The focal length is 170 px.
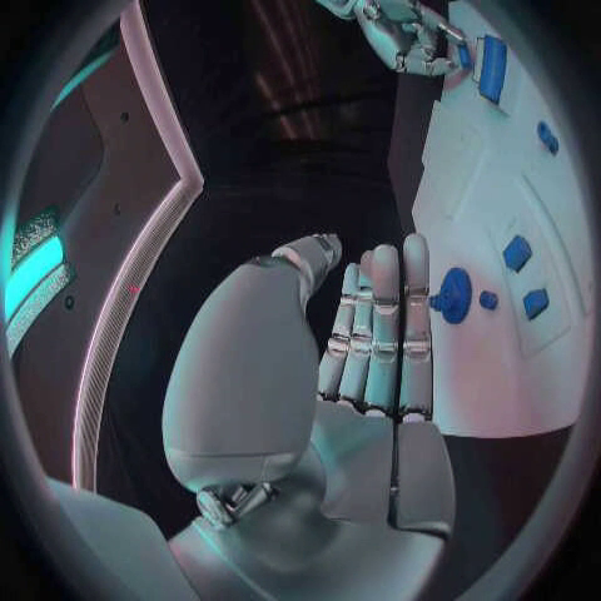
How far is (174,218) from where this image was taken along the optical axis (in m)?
1.161

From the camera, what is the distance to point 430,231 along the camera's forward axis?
248 mm

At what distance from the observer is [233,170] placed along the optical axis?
1259 millimetres

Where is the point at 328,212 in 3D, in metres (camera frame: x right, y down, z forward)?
(0.150, -0.411, 0.931)

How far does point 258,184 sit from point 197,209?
583 millimetres

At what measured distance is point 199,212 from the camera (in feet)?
3.926

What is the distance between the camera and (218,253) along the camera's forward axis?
0.969 m

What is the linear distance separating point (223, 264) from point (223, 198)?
1.929 feet

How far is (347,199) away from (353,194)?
0.190 ft

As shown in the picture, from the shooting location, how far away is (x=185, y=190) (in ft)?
4.022

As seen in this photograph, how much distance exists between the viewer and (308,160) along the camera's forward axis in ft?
3.516

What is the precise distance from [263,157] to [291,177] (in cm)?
28.4

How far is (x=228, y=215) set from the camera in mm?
1089

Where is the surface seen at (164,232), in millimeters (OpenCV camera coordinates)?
(-1147, -454, 1094)

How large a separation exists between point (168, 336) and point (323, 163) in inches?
53.50

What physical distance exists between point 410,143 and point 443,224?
23.1cm

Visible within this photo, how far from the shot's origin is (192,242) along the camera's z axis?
106.9 cm

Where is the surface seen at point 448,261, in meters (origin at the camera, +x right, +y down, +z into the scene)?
(0.214, -0.046, 0.191)
